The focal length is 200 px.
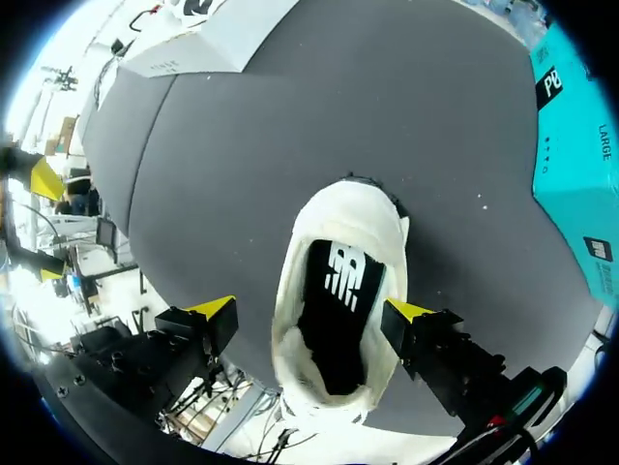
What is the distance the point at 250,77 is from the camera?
20.5 centimetres

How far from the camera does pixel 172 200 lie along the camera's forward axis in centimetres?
25.6

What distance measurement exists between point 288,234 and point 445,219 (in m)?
0.157

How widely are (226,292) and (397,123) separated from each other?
274 millimetres

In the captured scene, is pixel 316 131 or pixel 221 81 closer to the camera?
pixel 316 131

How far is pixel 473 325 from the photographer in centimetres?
16.0

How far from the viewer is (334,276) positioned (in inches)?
6.24

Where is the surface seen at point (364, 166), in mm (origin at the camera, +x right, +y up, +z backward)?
(49, 58, -181)

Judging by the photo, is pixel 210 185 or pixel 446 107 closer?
pixel 446 107

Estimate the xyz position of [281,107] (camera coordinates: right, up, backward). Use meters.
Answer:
(-0.032, 0.134, -0.197)

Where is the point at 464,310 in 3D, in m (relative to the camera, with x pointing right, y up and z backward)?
(0.167, -0.089, -0.163)

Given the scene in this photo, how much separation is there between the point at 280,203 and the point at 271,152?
57 mm

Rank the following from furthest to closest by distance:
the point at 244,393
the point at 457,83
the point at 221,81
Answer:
the point at 244,393 → the point at 221,81 → the point at 457,83

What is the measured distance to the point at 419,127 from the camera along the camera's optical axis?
0.530 ft

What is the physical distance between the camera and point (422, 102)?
0.157 meters

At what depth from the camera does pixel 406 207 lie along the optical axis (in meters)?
0.174

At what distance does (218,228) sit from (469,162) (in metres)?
0.291

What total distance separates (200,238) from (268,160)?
0.138m

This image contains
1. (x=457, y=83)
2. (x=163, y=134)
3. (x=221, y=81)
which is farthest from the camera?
(x=163, y=134)

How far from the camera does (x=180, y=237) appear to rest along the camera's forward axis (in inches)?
10.10

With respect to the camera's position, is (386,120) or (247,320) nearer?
(386,120)

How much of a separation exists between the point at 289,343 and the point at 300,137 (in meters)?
0.185

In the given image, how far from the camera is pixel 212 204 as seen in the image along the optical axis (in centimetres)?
23.3
